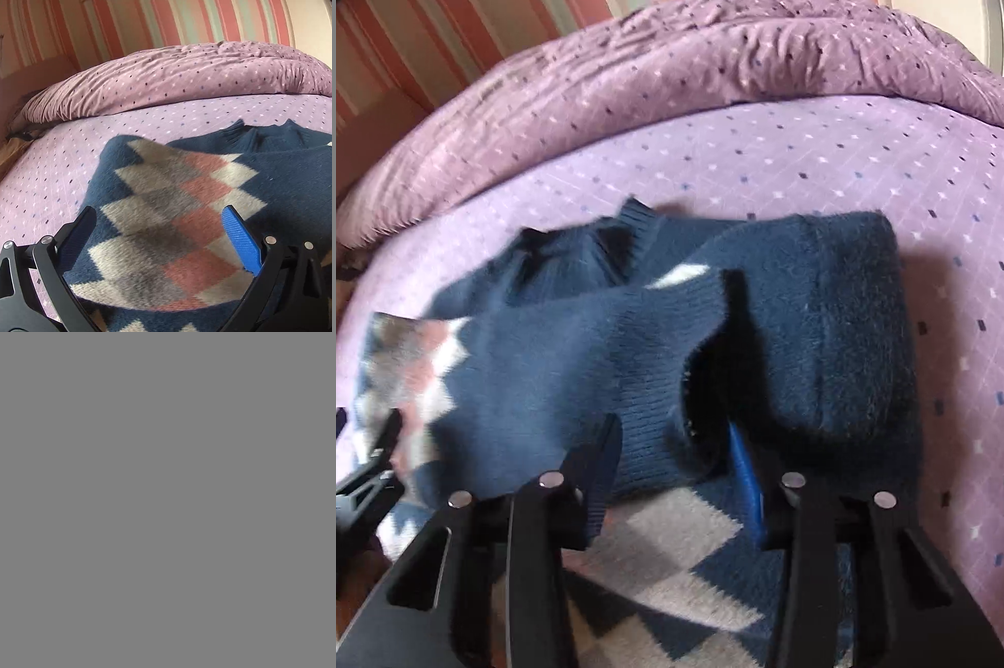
What's the distance between the crumpled purple duvet at (183,74) and the bed at (43,184)? Measure in mm.

478 millimeters.

what is distance of the bed at (43,184) to the camera
Measure in mm.

291 millimeters.

Identify the one closer to the camera: the spot at (88,36) or the crumpled purple duvet at (183,74).

The crumpled purple duvet at (183,74).

Is the spot at (285,204) at less than 200 millimeters from the camera? Reply YES or NO.

YES.

